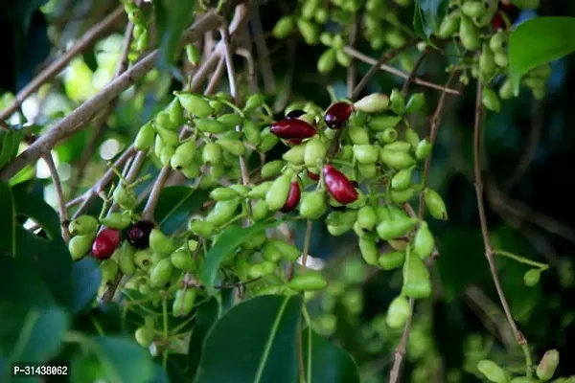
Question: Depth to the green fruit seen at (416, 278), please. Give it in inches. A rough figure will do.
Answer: ~20 in

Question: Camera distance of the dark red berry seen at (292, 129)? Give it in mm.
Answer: ~554 mm

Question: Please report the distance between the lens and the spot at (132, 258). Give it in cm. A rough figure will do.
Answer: ~56 cm

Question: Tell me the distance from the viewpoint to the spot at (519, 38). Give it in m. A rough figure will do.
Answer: ~0.57 m

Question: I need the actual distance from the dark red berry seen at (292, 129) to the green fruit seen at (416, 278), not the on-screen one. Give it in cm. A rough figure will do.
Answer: ~10 cm

